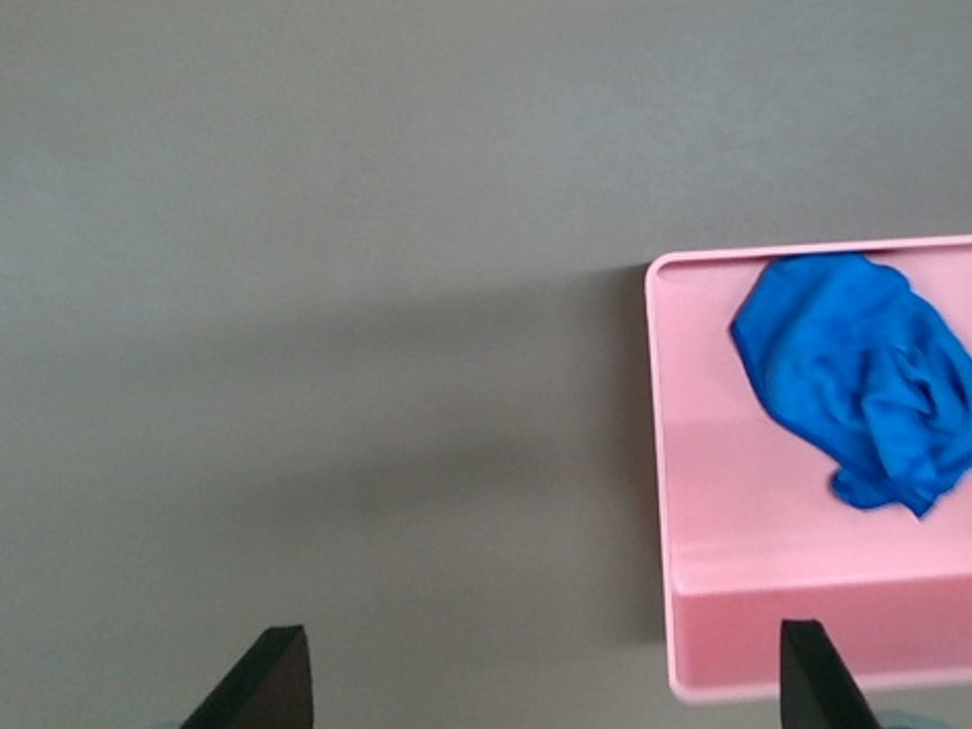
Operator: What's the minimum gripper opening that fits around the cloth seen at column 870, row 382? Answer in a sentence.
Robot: It's about 10.9 centimetres across.
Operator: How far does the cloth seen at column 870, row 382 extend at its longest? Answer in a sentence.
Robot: It's about 17.3 centimetres long.
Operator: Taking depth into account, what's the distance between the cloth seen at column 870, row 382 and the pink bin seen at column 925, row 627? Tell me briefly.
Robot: Roughly 15.2 centimetres in a straight line.
